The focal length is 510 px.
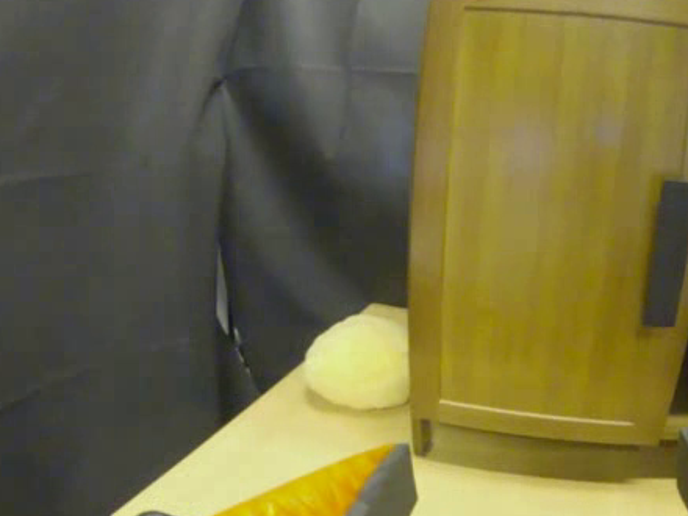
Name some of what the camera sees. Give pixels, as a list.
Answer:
- dark vertical handle [666,250]

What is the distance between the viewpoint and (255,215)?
120.8 cm

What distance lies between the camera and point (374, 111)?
0.99 metres

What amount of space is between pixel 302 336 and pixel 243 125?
592mm

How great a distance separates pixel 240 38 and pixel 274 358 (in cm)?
91.0

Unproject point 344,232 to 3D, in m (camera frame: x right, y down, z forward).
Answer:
(0.001, -0.063, 1.113)

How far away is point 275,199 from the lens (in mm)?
1167

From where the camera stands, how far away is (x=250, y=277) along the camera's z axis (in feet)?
4.18

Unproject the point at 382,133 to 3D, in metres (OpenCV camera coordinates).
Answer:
(0.071, -0.286, 1.000)

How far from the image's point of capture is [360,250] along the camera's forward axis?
43.73 inches

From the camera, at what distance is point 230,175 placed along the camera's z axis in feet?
3.96

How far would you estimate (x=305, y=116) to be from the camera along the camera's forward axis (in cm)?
106.8

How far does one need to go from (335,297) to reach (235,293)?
11.86 inches

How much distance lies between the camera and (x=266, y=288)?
1.26 meters

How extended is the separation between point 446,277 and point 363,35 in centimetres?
75.7
